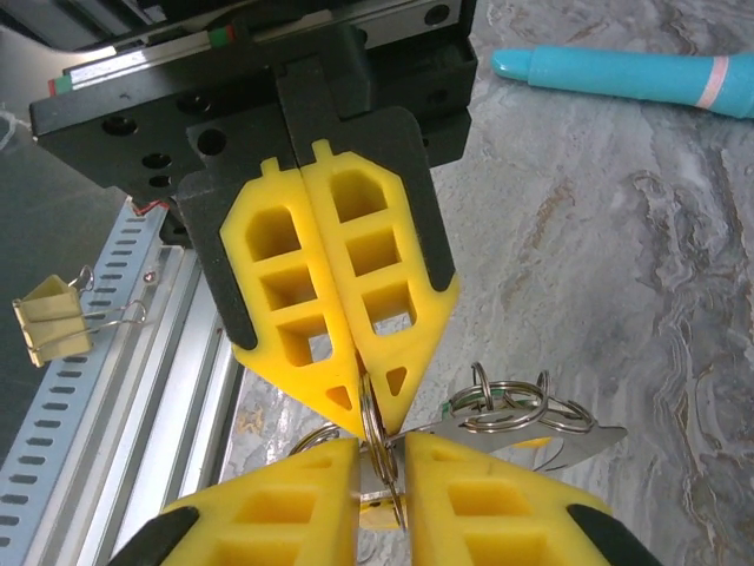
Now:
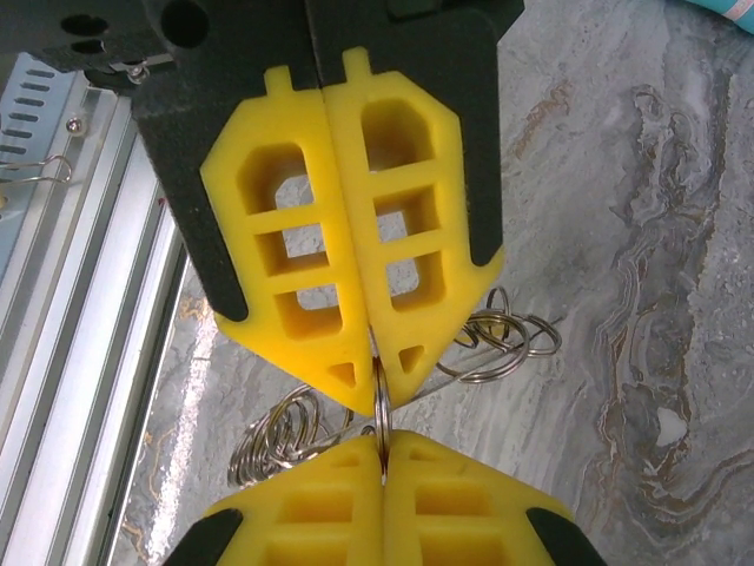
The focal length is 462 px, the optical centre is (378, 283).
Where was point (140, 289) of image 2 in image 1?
[201, 409]
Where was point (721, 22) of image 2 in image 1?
[697, 112]
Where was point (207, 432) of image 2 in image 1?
hidden
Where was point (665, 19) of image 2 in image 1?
[644, 118]
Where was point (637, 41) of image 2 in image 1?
[624, 138]
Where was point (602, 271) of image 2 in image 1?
[644, 340]
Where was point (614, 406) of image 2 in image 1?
[697, 480]
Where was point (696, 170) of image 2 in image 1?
[714, 233]
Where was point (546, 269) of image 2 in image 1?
[585, 345]
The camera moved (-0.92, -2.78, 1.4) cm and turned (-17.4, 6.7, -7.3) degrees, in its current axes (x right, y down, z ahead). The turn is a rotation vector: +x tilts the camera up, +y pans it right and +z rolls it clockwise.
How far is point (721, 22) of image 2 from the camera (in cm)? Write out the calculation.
In image 1: (697, 112)
Lens distortion: small
Corrected for the turn = (697, 112) rotated by (17.4, -6.7, 7.3) degrees = (694, -5)
Parallax in x = 694 - 721 = -27 px
Pixels from centre = 694 - 378 = 316 px
Depth = (focal length × move right - pixels from centre × move ahead) / parallax = (462 × (-0.92) - 316 × 1.4) / (-27) = (-425.04 - 442.4) / (-27) = -867.44 / (-27) = 32.1 cm
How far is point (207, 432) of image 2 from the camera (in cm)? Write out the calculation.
In image 1: hidden, so can't triangulate
Estimated depth ≈ 24.8 cm
